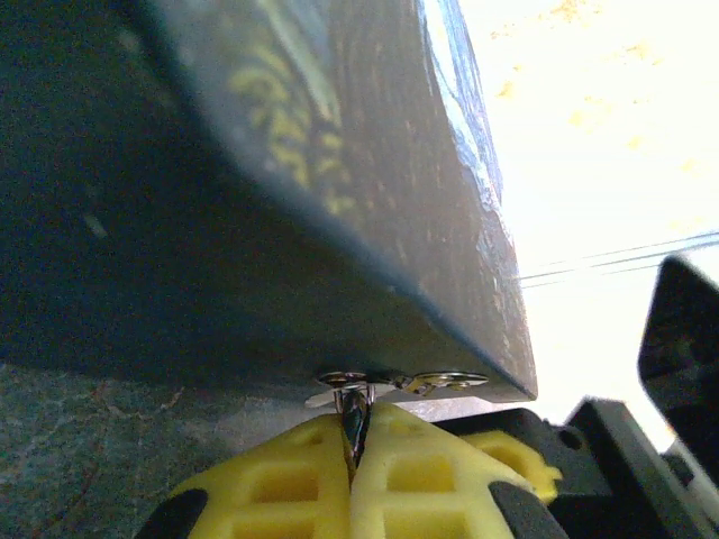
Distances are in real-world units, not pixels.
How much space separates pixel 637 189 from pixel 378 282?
68.3 centimetres

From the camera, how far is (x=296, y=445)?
74 millimetres

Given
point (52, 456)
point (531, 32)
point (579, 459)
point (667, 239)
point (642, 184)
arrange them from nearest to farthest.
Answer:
1. point (52, 456)
2. point (579, 459)
3. point (531, 32)
4. point (642, 184)
5. point (667, 239)

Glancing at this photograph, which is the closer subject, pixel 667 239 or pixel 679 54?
pixel 679 54

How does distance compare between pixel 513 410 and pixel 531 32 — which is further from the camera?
pixel 531 32

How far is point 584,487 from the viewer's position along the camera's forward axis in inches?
4.32

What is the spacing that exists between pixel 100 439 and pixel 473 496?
72 millimetres

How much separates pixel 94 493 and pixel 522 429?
0.10 meters

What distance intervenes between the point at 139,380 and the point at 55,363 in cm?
1.8

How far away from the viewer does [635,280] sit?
731mm

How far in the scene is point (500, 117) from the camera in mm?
492

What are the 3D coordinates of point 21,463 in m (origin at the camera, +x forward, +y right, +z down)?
(0.074, -0.056, 0.033)

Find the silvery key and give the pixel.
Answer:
(449, 381)

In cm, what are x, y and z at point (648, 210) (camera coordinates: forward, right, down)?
(64.1, 43.2, -8.8)

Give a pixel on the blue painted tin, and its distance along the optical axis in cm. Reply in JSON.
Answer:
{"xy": [337, 168], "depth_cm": 4.4}

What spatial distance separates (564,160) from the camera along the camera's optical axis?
55.3 cm

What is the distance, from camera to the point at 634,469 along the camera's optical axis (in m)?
0.11

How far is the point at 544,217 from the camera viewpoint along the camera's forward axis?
2.168 feet

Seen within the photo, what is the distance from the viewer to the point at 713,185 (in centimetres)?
59.1
